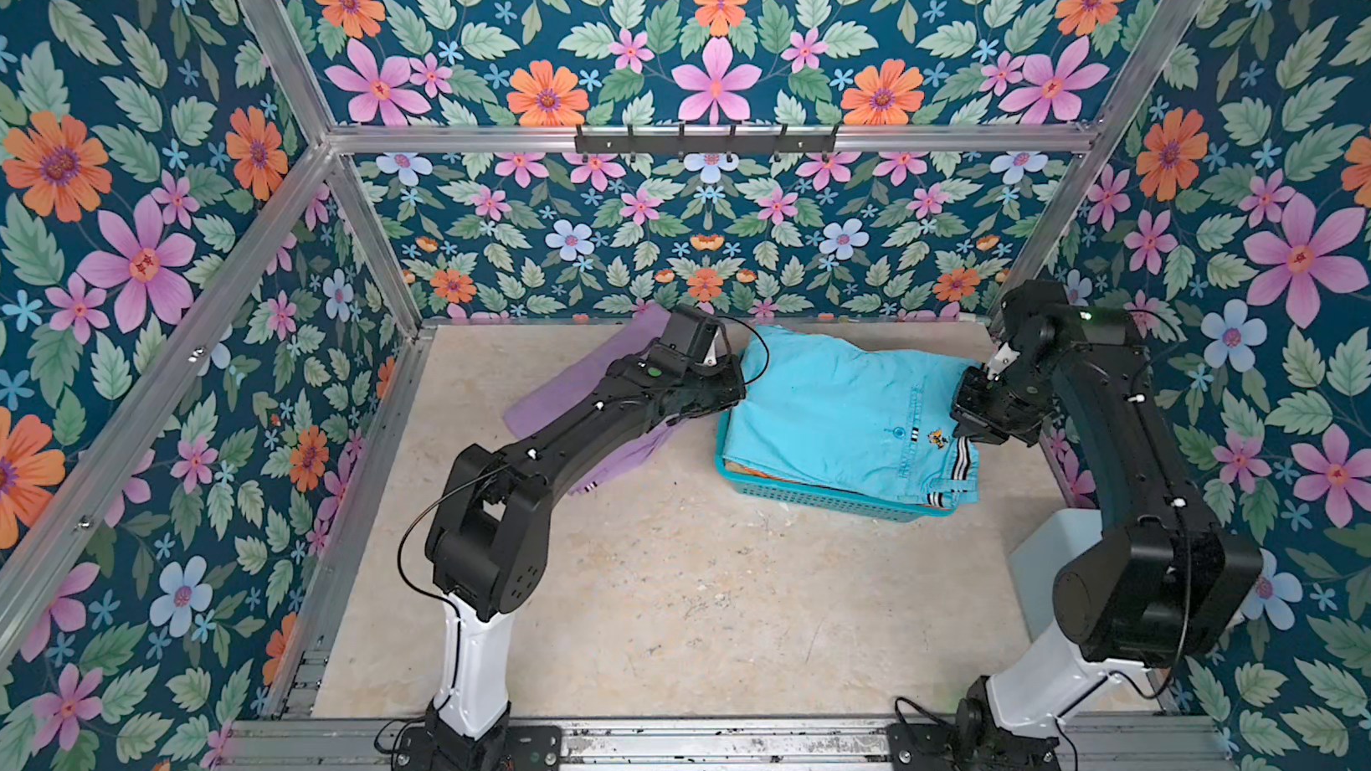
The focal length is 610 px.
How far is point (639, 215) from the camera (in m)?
1.088
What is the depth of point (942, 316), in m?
1.271
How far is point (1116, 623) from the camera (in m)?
0.475
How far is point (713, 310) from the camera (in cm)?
125.0
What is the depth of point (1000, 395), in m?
0.692
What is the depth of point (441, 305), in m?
1.247
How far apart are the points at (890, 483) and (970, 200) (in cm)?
54.8
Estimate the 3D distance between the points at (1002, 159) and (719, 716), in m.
0.948
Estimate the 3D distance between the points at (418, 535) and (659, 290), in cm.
61.6
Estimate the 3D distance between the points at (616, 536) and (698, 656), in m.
0.215
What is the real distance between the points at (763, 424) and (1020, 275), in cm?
62.6
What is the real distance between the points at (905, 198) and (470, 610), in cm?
93.5
